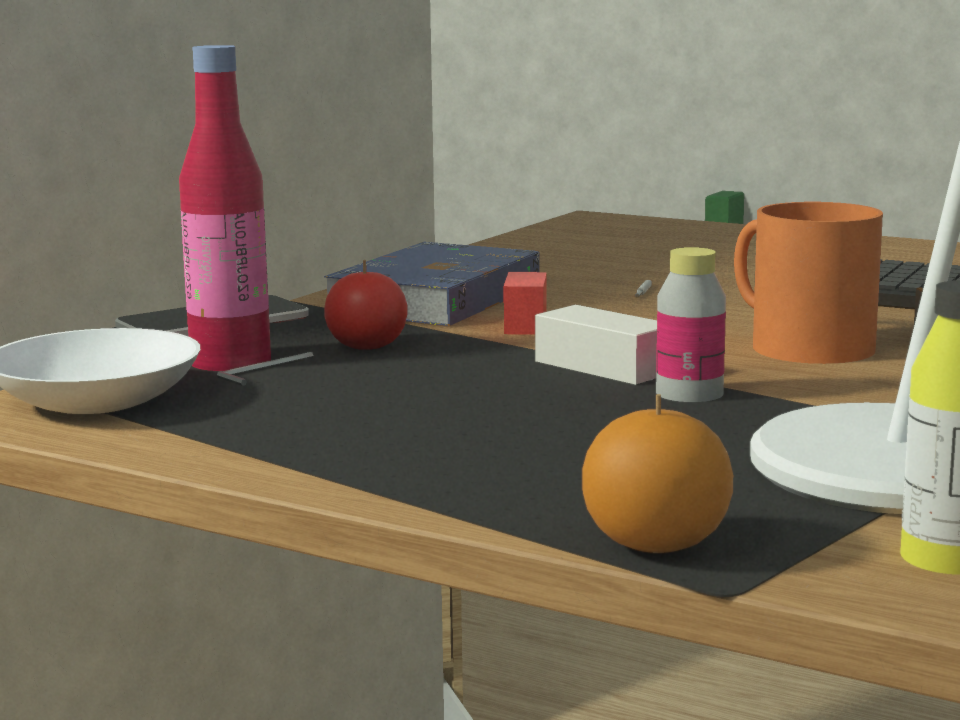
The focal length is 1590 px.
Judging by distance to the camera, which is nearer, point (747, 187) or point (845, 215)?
point (845, 215)

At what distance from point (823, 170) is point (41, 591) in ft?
7.337

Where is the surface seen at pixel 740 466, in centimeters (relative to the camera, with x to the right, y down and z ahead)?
(15.4, 6.3, 93.8)

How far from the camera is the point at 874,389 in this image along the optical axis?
1098mm

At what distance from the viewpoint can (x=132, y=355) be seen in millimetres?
1140

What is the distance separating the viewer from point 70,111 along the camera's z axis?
4.670 feet

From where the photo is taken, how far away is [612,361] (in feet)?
3.679

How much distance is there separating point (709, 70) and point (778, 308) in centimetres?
228.2

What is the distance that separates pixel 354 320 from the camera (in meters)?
1.187

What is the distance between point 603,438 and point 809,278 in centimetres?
40.9

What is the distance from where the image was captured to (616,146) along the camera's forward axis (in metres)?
3.498

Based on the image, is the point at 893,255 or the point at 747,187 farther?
the point at 747,187

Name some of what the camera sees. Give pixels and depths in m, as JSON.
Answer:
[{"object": "mug", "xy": [813, 280], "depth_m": 1.152}, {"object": "bottle", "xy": [691, 329], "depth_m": 1.056}]

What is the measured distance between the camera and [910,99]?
10.472 feet

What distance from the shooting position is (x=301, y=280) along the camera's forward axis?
1746 millimetres

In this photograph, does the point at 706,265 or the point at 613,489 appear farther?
the point at 706,265

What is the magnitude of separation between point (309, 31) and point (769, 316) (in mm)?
732

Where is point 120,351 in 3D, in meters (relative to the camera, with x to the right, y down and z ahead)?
(-0.258, -0.006, 1.143)
